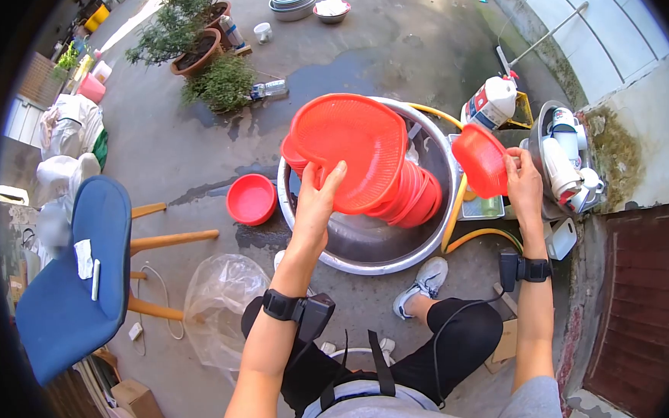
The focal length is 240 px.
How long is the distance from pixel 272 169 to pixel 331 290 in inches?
19.42

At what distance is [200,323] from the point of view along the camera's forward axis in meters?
0.742

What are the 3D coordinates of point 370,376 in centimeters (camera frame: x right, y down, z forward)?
(7.2, 36.6, 41.5)

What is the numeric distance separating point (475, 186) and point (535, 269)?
0.228 metres

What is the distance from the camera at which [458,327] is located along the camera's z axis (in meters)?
0.338

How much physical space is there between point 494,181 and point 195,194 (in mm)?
1014

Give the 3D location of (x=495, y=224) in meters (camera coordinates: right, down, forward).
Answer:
(0.550, 0.047, 0.669)

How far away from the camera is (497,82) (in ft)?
2.096

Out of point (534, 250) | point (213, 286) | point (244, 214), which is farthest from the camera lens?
point (244, 214)

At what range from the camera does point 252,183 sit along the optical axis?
791mm

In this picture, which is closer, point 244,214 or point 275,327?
point 275,327

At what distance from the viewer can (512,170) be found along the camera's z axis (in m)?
0.302

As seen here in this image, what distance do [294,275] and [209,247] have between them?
732mm

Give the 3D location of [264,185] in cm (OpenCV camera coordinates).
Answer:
(-24.7, -8.3, 79.9)

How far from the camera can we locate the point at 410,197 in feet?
1.836

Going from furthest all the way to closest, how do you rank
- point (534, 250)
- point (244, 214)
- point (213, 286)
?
point (244, 214) > point (213, 286) > point (534, 250)

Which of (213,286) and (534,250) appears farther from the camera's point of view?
(213,286)

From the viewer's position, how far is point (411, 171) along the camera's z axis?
0.571 meters

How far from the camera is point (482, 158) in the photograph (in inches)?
14.68

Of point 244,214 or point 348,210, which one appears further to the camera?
point 244,214

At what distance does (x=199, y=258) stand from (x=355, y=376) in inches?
30.79

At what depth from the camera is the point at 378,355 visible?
19.53 inches

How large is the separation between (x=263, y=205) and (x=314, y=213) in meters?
0.556
